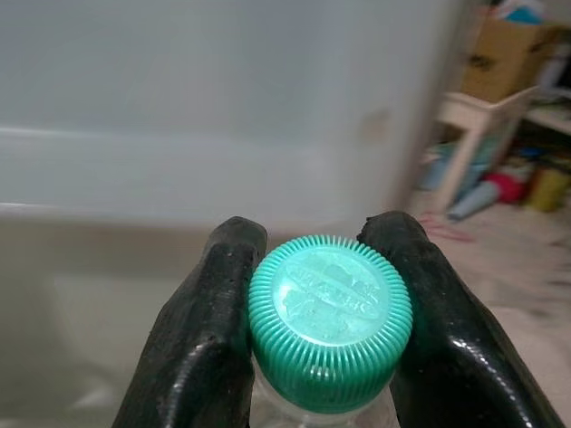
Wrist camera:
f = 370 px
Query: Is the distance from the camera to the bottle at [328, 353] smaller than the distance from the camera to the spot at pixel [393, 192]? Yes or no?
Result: yes
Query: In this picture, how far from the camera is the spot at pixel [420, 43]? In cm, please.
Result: around 13.6 centimetres
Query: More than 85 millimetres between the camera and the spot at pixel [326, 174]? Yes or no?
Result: yes
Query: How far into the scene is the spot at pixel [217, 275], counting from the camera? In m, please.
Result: around 0.066 metres
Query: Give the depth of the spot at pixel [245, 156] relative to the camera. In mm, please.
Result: around 213 millimetres
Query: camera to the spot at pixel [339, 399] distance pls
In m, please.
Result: around 0.062 metres
